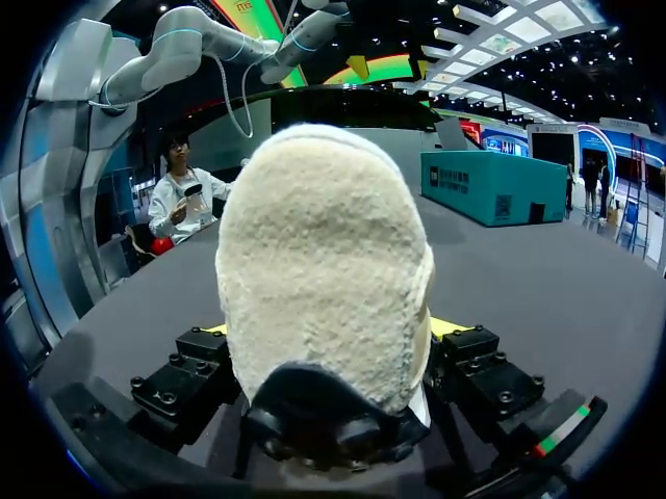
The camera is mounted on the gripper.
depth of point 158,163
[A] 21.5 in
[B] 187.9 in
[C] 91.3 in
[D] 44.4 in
C
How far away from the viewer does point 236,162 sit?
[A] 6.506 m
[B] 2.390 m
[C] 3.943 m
B
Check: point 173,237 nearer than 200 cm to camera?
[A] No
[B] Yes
B
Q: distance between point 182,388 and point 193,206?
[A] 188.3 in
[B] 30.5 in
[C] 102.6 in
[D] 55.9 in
D
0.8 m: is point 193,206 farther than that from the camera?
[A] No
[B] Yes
B
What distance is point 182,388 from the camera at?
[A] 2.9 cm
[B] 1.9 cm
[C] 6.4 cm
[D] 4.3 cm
D
